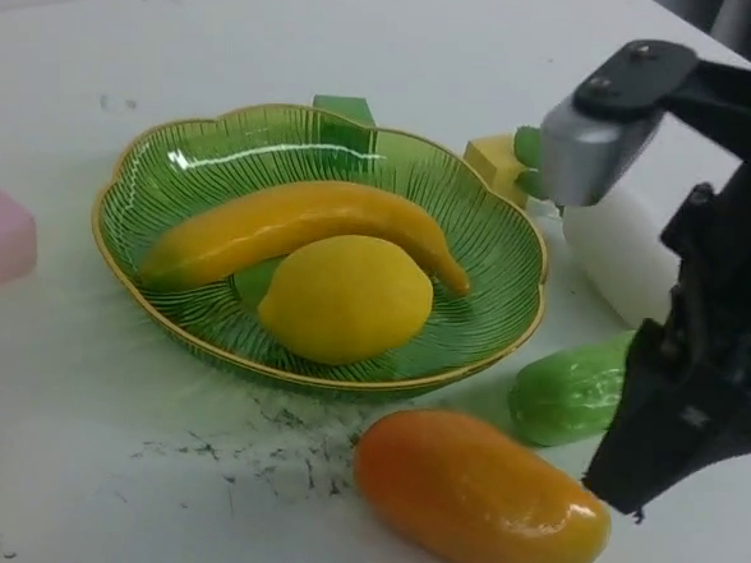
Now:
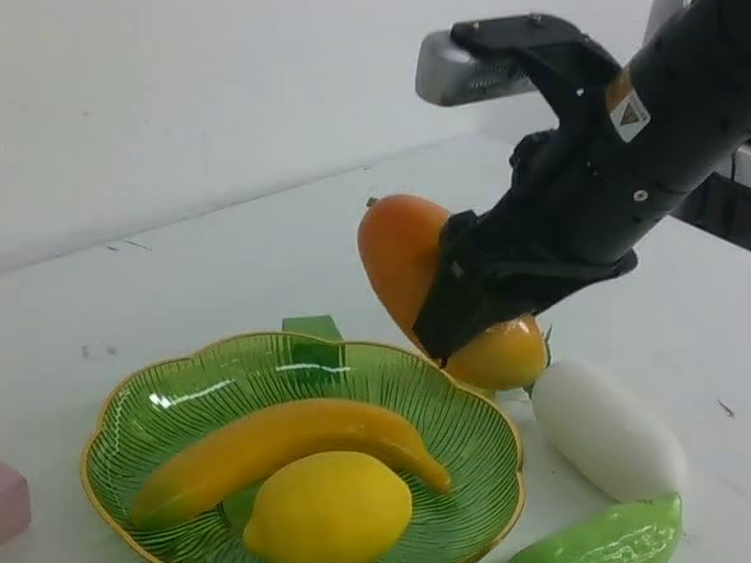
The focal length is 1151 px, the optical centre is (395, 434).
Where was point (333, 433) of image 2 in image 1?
[355, 219]
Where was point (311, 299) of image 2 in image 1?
[344, 81]
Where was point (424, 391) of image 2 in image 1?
[454, 191]
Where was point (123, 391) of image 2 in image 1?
[141, 144]
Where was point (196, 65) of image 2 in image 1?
out of view
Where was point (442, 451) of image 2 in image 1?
[464, 254]
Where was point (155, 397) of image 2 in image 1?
[174, 156]
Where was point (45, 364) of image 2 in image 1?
[62, 108]
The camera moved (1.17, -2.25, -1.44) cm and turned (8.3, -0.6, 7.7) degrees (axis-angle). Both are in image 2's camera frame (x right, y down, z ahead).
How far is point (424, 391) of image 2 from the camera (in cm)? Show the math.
Same point in image 1: (454, 191)
Lens distortion: small
With the camera's turn undone = (454, 191) rotated by (-8.3, 0.6, -7.7) degrees = (443, 354)
Shift in y = 354 - 391 = -37 px
Pixels from centre = 354 - 434 = -80 px
Depth = (focal length * move down - pixels from centre * move ahead) / shift = (1151 * (-2.25) - (-80) * (-1.44)) / (-37) = (-2589.75 - 115.2) / (-37) = -2704.95 / (-37) = 73.1 cm
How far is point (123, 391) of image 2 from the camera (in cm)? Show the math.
Same point in image 1: (141, 144)
Lens distortion: small
With the camera's turn undone = (141, 144) rotated by (-8.3, 0.6, -7.7) degrees = (135, 351)
Shift in y = 351 - 391 = -40 px
Pixels from centre = 351 - 434 = -83 px
Depth = (focal length * move down - pixels from centre * move ahead) / shift = (1151 * (-2.25) - (-83) * (-1.44)) / (-40) = (-2589.75 - 119.52) / (-40) = -2709.27 / (-40) = 67.7 cm
